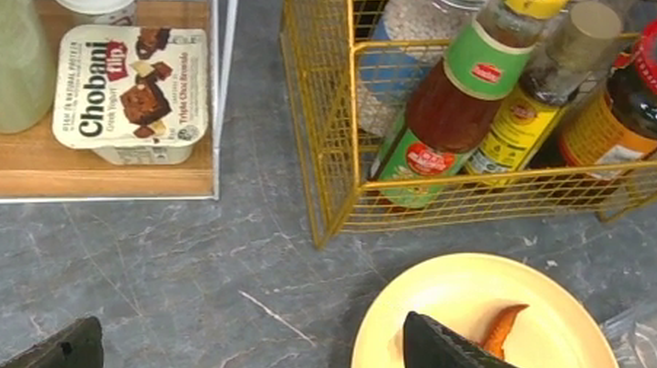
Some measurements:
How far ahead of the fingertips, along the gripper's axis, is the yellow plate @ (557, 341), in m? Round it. 0.15m along the approach axis.
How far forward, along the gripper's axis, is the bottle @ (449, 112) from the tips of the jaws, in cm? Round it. It's 19cm.
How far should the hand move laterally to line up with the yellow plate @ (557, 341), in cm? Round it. 23cm right, approximately.
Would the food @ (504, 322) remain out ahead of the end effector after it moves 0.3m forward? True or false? false
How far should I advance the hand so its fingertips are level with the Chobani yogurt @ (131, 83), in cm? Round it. 29cm or so.
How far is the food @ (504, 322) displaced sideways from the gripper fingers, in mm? I'd say 185mm right.
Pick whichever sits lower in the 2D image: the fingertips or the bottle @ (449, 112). The fingertips are lower in the 2D image.
